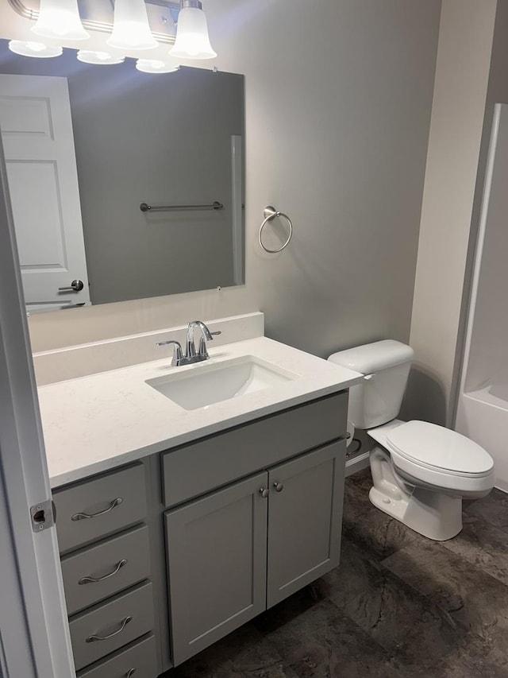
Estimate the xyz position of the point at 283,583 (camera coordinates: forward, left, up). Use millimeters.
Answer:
(1758, -99, -811)

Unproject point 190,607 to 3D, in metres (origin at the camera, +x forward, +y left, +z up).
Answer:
(1.50, 0.18, -0.76)

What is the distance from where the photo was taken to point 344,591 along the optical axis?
1.98m

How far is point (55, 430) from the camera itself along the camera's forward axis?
1353 millimetres

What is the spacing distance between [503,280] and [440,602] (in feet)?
5.21

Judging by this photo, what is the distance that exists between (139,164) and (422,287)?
5.42 ft

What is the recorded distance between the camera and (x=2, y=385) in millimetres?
718

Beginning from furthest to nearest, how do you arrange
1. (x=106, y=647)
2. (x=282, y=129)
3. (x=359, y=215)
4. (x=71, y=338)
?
(x=359, y=215), (x=282, y=129), (x=71, y=338), (x=106, y=647)

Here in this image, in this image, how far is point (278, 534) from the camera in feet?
5.52

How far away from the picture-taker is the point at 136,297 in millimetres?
1789

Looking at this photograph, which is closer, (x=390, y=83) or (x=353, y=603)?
(x=353, y=603)

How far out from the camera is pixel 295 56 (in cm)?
198

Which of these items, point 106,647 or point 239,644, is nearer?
point 106,647

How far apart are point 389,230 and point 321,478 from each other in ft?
4.36

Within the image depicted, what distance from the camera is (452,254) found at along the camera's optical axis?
102 inches

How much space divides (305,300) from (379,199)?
2.02 ft

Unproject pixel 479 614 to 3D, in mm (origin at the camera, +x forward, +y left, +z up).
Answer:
(1888, -804, -981)

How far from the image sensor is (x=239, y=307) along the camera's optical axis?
208cm

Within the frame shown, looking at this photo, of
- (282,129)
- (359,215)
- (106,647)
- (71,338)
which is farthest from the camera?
(359,215)

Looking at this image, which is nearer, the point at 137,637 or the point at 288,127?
the point at 137,637

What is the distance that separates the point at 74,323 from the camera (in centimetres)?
169

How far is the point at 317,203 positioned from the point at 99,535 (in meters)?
1.53

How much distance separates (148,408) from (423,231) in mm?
1826
